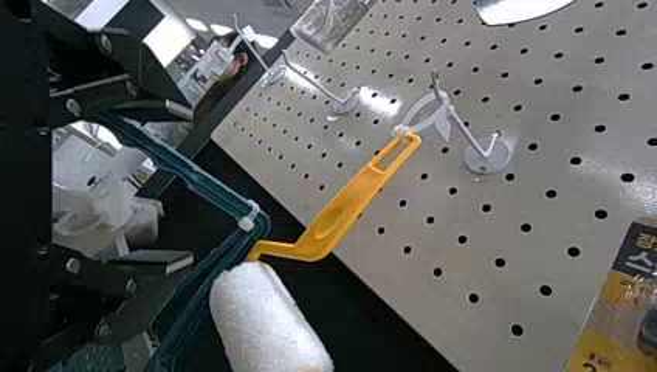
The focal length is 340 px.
<question>So which is further, the spot at (312, 172) or the spot at (620, 304)? Return JSON.</question>
<answer>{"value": "spot at (312, 172)"}</answer>
<question>So which is further, the spot at (385, 318) or the spot at (557, 320)? Return JSON.</question>
<answer>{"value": "spot at (385, 318)"}</answer>
<question>So which is further, the spot at (248, 109) or the spot at (495, 244)? Return JSON.</question>
<answer>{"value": "spot at (248, 109)"}</answer>
<question>How far apart, point to point, are the spot at (495, 244) and the spot at (312, 172) (centimeters)? No need to be exact. Return JSON.</question>
<answer>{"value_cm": 20}</answer>
